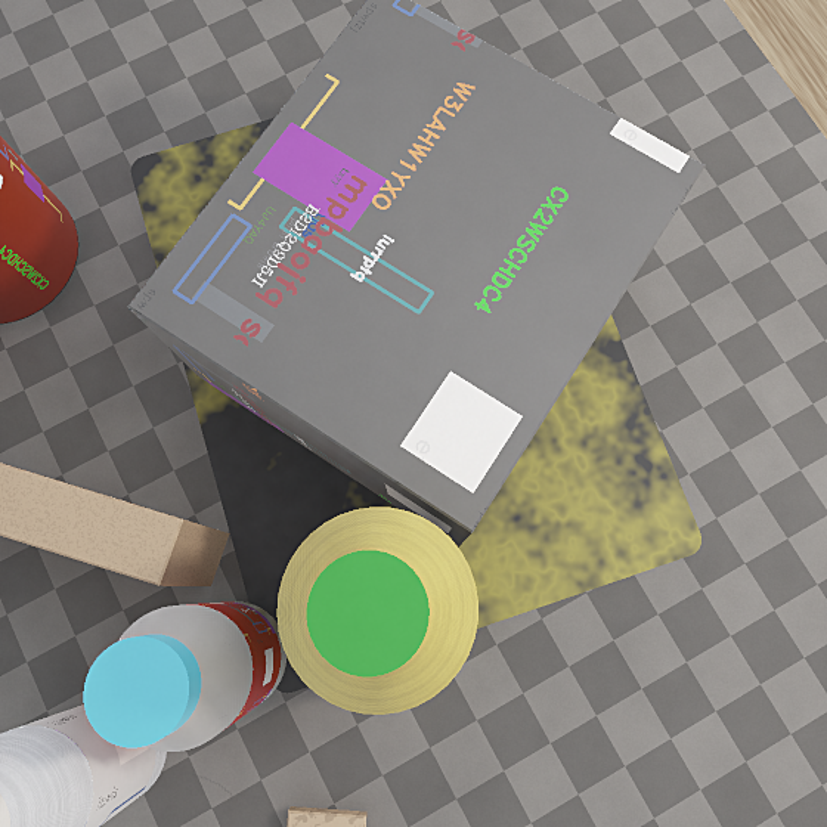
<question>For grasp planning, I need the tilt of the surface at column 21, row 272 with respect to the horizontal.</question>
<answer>90 deg</answer>
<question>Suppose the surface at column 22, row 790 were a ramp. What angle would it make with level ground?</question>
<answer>71 deg</answer>
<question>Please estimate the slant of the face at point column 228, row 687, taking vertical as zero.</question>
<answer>23 deg</answer>
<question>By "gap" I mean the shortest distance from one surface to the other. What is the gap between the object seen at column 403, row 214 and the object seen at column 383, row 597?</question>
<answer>0.6 centimeters</answer>
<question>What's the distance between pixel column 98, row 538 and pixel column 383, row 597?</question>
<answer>13.8 centimeters</answer>
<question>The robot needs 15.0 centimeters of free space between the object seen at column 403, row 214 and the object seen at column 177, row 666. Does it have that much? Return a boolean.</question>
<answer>False</answer>
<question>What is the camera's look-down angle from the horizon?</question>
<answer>77 deg</answer>
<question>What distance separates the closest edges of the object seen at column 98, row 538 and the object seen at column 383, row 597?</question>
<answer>4.7 centimeters</answer>
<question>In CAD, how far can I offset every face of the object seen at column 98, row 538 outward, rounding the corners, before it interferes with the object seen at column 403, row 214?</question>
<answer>5.1 centimeters</answer>
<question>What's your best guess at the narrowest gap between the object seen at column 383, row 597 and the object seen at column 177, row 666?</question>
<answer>1.8 centimeters</answer>
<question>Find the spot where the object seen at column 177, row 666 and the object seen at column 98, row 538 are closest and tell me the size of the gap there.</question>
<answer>0.9 centimeters</answer>
